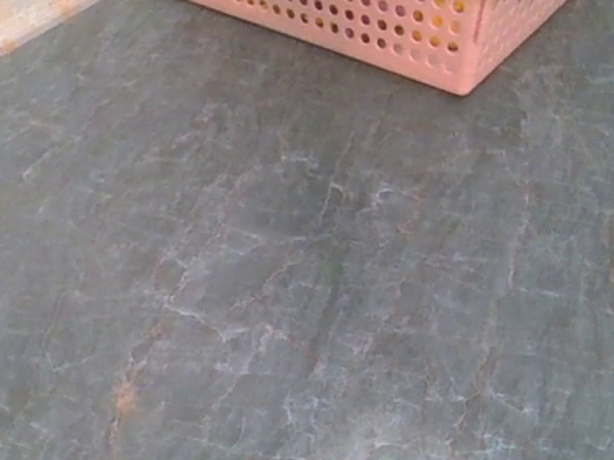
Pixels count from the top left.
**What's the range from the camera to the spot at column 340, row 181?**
0.439m

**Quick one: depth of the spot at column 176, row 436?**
0.305m

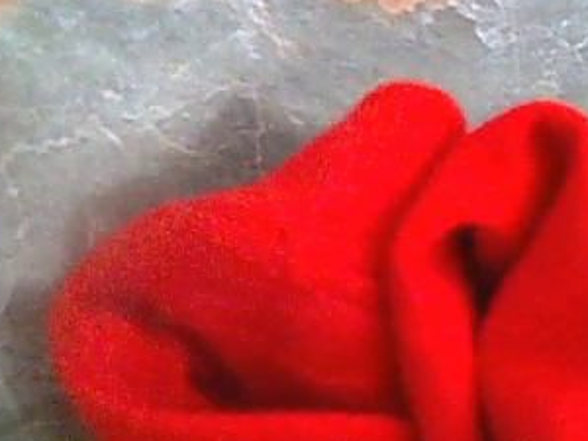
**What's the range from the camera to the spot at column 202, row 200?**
0.080m

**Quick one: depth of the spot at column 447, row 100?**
0.089m

